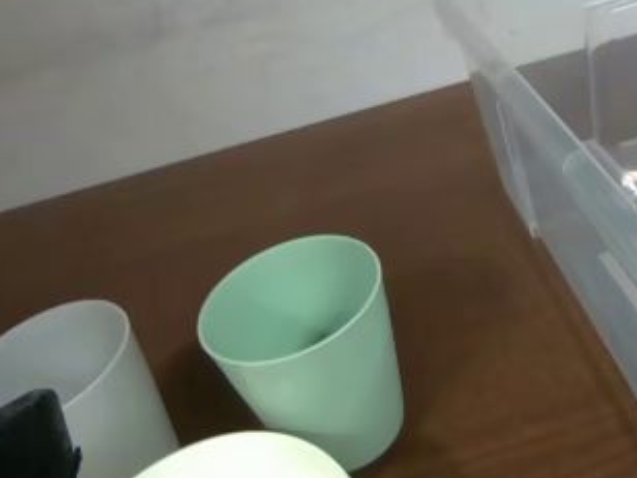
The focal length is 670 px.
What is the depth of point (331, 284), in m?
0.312
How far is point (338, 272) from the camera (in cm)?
30.7
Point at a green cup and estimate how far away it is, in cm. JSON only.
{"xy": [294, 315], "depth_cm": 31.7}
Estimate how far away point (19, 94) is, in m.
0.597
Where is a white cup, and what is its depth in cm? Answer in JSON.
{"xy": [69, 350], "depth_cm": 31.5}
